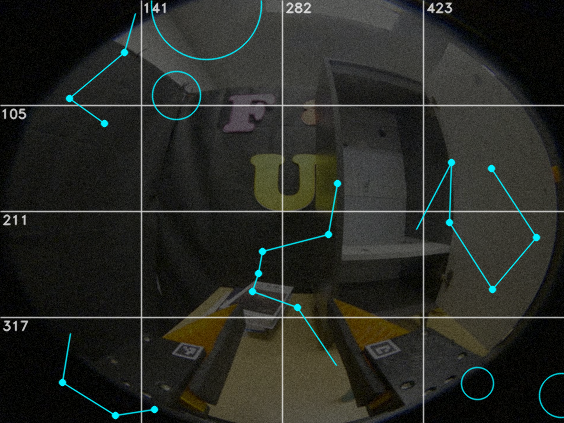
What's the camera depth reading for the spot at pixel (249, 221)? 911 mm
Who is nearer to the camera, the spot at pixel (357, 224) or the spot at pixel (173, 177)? the spot at pixel (357, 224)
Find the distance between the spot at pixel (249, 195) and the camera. 919 mm
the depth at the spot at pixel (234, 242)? 909 mm
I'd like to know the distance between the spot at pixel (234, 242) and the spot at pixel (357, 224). 592 mm
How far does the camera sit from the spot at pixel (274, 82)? 2158 mm
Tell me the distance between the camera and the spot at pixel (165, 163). 890 mm
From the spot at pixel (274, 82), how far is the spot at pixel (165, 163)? 2311 mm
